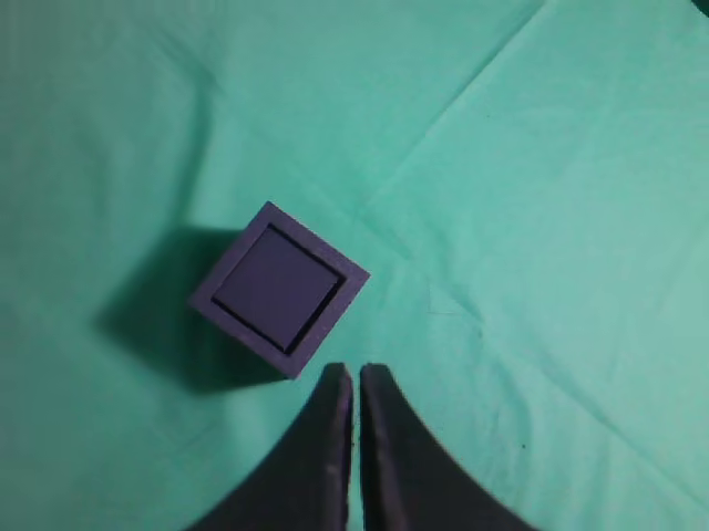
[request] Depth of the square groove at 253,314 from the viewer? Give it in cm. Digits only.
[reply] 33.6
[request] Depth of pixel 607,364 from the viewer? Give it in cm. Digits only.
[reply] 43.0
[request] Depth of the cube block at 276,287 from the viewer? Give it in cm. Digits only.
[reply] 34.0
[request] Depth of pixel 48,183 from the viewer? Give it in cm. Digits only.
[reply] 42.2
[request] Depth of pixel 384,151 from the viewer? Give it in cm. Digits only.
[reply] 45.7
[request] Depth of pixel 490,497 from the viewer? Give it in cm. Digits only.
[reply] 7.1
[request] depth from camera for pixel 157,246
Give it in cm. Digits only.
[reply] 41.4
